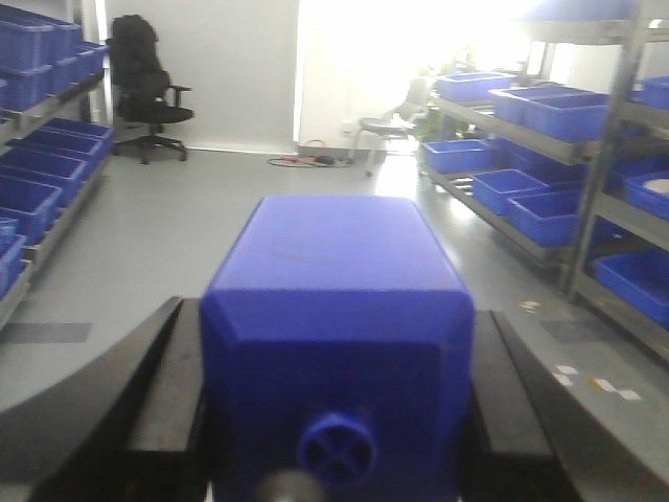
**Question:** Please estimate how far the spot at (125, 229) lies from the spot at (632, 365).
Options: 96.8 cm | 154.5 cm | 246.7 cm | 393.9 cm
**Answer:** 246.7 cm

**Question:** Estimate the true distance between the spot at (86, 321) and the spot at (23, 439).
Options: 373.6 cm | 69.5 cm | 121.7 cm | 213.2 cm
**Answer:** 213.2 cm

**Question:** Report the depth value at the spot at (239, 250).
Options: 9.4 cm | 4.9 cm
**Answer:** 9.4 cm

**Question:** Judge whether the spot at (458, 443) lies more than 4 cm away from the camera.
Options: Yes | No
**Answer:** Yes

**Question:** Measure the spot at (458, 443) to the spot at (217, 463), straight line.
Options: 5.6 cm | 3.8 cm | 8.4 cm
**Answer:** 3.8 cm

**Question:** Depth to the spot at (86, 321), please.
Options: 114.6 cm | 198.3 cm
**Answer:** 198.3 cm

**Question:** Is the spot at (125, 229) nearer the camera than the spot at (23, 439), or is it the reverse?
Options: the spot at (23, 439) | the spot at (125, 229)
**Answer:** the spot at (23, 439)

**Question:** What's the camera's distance to the spot at (632, 365)?
Options: 92.5 cm | 435.9 cm | 42.6 cm | 200.8 cm
**Answer:** 200.8 cm

